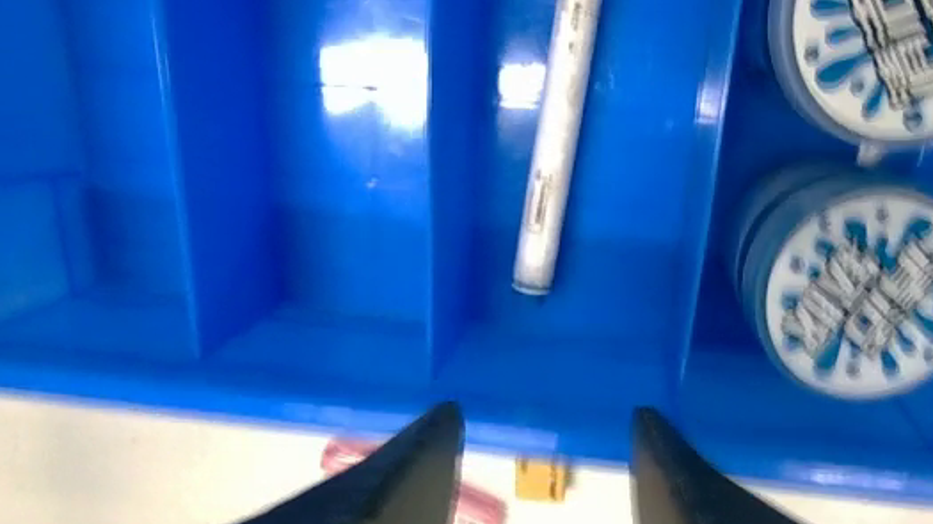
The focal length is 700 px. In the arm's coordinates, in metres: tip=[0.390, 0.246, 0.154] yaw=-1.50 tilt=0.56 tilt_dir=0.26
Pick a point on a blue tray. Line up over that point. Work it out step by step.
Blue tray: at (240, 226)
Spot straight below the gripper: (597, 276)
Gap right in the picture: about -0.128 m
Gap up in the picture: about 0.022 m
Picture right, in the arm's axes = (cos(yaw), sin(yaw)) = (cos(-1.50), sin(-1.50)) = (0.071, -0.997)
Picture up, in the arm's axes = (-sin(yaw), cos(yaw)) = (0.997, 0.071)
Move = gap right * picture right + gap up * picture up = -0.128 * (0.071, -0.997) + 0.022 * (0.997, 0.071) = (0.013, 0.129) m
New position = tip + move = (0.390, 0.246) + (0.013, 0.129) = (0.403, 0.375) m
Length of the move = sqrt(0.013^2 + 0.129^2) = 0.130 m
Lined up already (within 0.02 m)? 0.130 >= 0.02, so no
